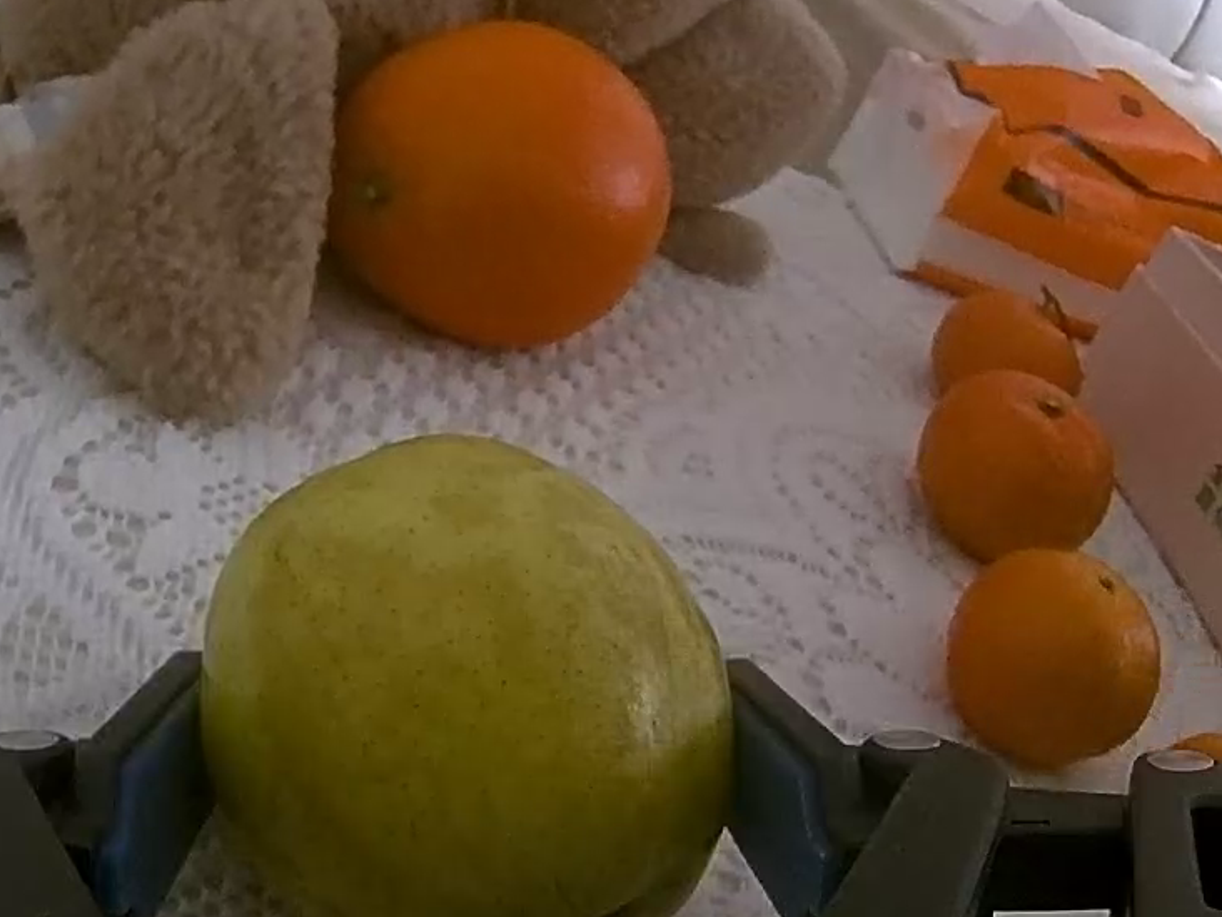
1. If an object sitting exactly at the photo's centre swapped places with the orange-and-white carton at x=1072, y=181, which way would the orange-and-white carton at x=1072, y=181 move, right or left?
A. right
B. left
B
2. Would the large orange at x=496, y=181 need a longer hook than the yellow-green pear to pull it in to the camera?
A. yes
B. no
A
3. Is the sign of range_to(the large orange at x=496, y=181) minus range_to(the yellow-green pear) positive or negative?
A. positive
B. negative
A
4. Taking image rows numbered from the top, is the row of the large orange at x=496, y=181 minus the row of the yellow-green pear positive or negative?
A. negative
B. positive
A
